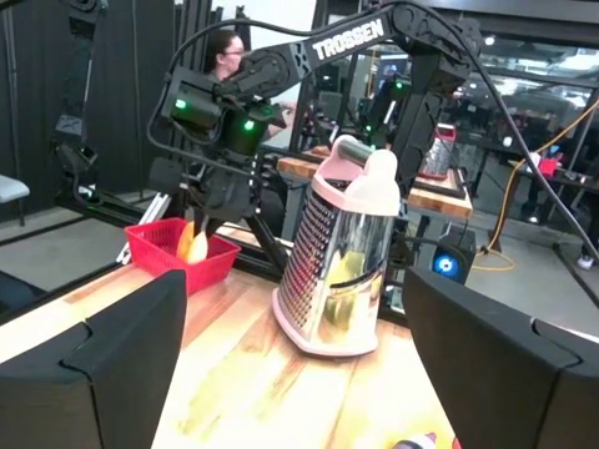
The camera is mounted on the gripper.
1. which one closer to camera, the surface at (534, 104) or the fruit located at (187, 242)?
fruit located at (187, 242)
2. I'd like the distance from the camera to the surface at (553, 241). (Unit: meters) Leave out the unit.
4.51
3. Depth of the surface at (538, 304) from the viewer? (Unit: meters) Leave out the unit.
2.96
